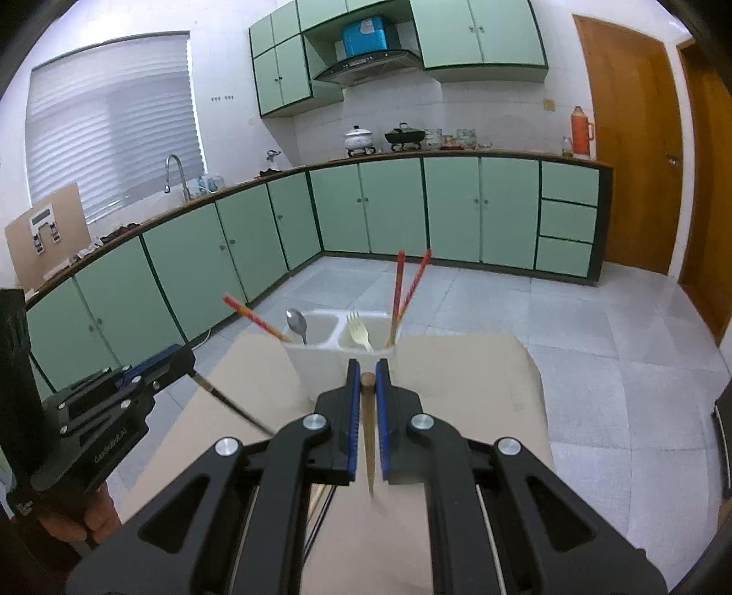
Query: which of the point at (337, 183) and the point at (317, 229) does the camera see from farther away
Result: The point at (317, 229).
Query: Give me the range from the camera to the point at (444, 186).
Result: 1.61 m.
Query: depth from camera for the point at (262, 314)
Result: 1.68 m.
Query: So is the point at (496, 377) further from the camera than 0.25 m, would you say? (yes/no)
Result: Yes.
